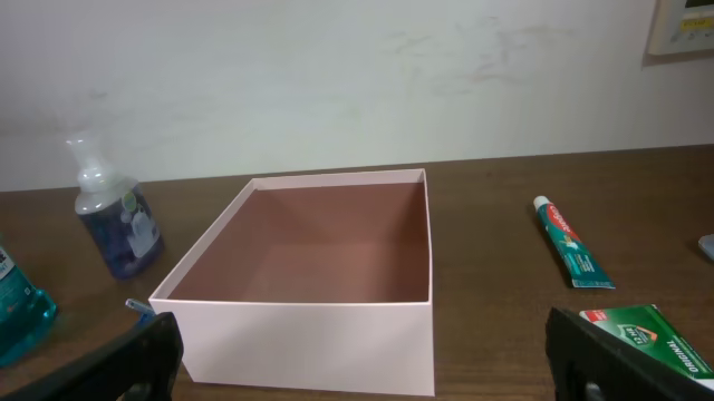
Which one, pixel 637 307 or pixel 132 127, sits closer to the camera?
pixel 637 307

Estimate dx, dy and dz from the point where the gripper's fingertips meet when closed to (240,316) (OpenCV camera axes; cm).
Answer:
(-7.4, 4.3, 14.2)

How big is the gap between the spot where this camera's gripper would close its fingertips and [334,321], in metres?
0.137

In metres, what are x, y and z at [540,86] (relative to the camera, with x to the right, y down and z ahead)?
(0.280, -0.169, 0.539)

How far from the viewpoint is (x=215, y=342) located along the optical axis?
0.840ft

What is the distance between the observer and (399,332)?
222 millimetres

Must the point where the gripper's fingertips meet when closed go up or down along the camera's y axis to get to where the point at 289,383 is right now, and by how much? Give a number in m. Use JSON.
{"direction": "down", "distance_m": 0.103}

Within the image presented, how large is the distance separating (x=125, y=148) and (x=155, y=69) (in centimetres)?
18.1

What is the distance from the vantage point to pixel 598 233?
394 mm

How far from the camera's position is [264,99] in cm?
60.3

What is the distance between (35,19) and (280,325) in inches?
27.29

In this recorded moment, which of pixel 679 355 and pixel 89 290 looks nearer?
pixel 679 355

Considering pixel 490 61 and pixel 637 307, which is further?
pixel 490 61

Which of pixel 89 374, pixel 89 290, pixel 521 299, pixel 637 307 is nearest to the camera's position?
pixel 89 374

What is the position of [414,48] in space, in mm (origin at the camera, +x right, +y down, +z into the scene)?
(90, -224, 535)

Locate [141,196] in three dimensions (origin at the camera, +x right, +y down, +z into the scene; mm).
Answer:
(-262, -3, 443)

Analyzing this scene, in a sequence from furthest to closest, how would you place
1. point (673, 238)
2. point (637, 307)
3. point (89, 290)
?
point (89, 290) → point (673, 238) → point (637, 307)

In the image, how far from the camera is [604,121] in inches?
21.74

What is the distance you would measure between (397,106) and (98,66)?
0.511m

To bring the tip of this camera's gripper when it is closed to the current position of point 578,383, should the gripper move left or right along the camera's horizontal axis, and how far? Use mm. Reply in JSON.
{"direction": "right", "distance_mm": 51}

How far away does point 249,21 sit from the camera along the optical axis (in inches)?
21.42

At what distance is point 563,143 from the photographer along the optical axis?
1.892 feet

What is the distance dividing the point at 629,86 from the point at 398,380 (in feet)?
1.791

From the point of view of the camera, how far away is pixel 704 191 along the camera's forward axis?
0.439 meters

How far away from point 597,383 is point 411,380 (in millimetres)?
190

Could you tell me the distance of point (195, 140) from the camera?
65.9 cm

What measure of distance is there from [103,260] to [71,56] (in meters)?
0.377
